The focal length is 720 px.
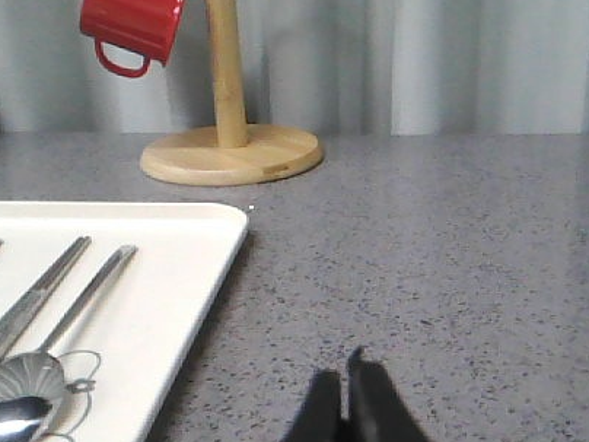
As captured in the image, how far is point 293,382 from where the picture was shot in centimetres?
30.1

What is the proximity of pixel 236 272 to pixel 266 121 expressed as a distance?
31.7cm

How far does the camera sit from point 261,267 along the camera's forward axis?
40.6cm

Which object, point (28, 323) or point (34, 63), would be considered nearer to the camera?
point (28, 323)

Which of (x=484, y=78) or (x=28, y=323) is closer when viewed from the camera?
(x=28, y=323)

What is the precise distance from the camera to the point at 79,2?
27.25 inches

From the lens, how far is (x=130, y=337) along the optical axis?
0.339 meters

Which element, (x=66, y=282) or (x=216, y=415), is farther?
(x=66, y=282)

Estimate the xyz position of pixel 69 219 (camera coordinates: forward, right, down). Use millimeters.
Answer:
(475, -145, -1)

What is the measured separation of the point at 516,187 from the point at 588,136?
0.540 ft

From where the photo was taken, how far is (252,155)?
0.571 meters

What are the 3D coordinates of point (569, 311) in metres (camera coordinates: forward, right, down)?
(0.344, 0.134, 0.044)

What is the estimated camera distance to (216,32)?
22.02 inches

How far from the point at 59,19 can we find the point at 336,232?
40.3 cm

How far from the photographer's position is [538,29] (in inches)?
24.51

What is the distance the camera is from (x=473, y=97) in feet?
2.161

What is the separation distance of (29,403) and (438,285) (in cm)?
20.4

